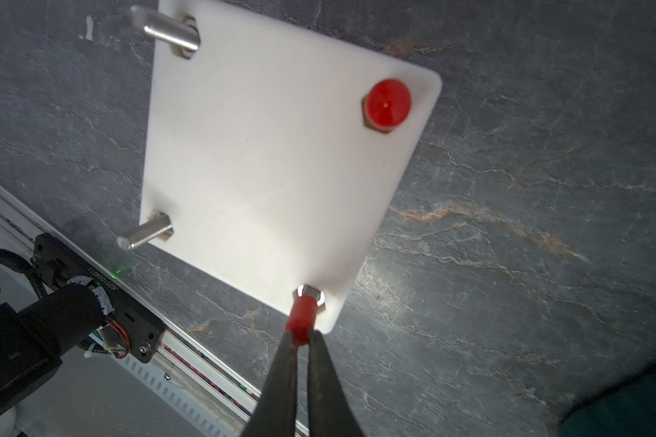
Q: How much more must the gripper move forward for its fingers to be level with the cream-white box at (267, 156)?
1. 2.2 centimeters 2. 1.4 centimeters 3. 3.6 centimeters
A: 3. 3.6 centimeters
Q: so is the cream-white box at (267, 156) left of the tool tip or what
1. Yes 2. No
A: 1. Yes
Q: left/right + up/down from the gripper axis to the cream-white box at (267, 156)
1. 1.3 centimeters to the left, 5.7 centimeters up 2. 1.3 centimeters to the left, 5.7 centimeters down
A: 1. 1.3 centimeters to the left, 5.7 centimeters up
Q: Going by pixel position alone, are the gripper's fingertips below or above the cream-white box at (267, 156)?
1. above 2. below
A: 2. below
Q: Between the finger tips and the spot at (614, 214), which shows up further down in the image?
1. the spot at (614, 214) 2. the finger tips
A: 2. the finger tips
